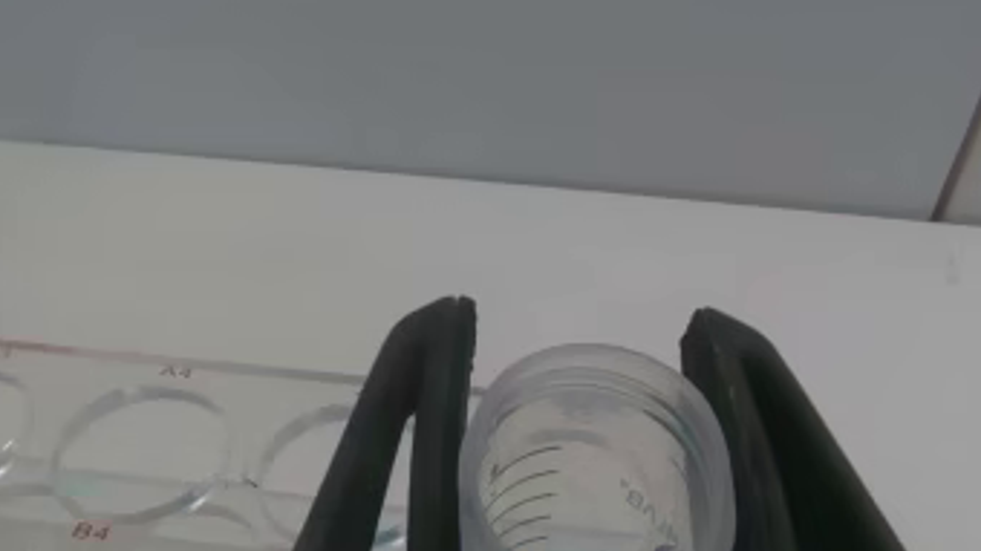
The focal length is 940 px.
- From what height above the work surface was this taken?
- The camera is at 19.3 centimetres.
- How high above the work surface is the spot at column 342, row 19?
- It's 5.9 centimetres up.
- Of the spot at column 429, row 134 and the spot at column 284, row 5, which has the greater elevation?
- The spot at column 284, row 5 is higher.
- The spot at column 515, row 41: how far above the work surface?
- Its height is 5.6 centimetres.
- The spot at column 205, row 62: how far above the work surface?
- Its height is 4.0 centimetres.
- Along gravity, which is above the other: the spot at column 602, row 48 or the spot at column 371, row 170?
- It's the spot at column 602, row 48.
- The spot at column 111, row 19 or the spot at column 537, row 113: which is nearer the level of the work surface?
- It's the spot at column 537, row 113.
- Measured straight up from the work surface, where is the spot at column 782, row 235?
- Its height is 0.0 centimetres.
